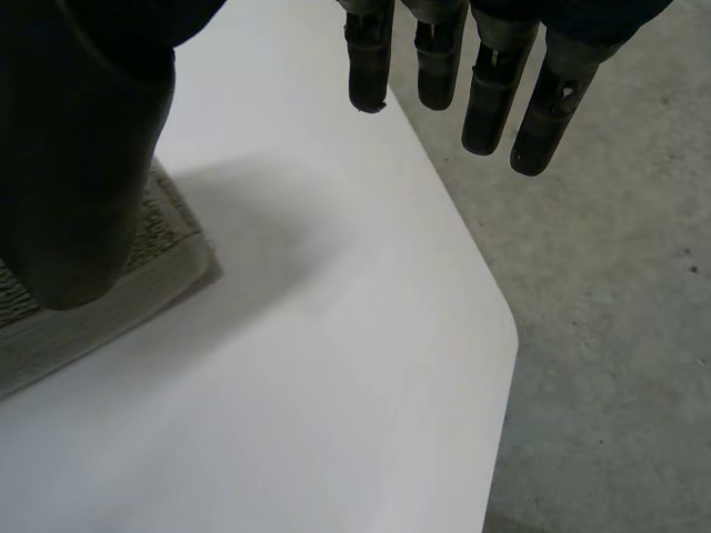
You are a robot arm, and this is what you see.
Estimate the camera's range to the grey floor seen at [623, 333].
About 21.6in.
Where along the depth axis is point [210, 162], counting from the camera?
Somewhere near 9.8in.
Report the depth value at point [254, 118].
12.1in, roughly.
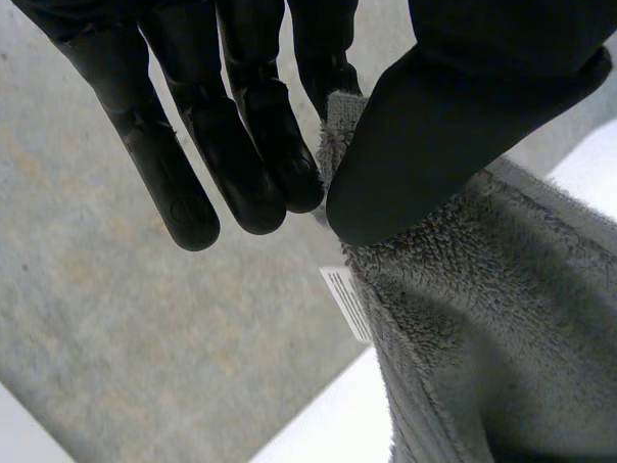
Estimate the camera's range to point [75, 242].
About 24.3in.
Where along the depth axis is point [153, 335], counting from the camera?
Somewhere near 25.2in.
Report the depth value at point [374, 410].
22.7in, roughly.
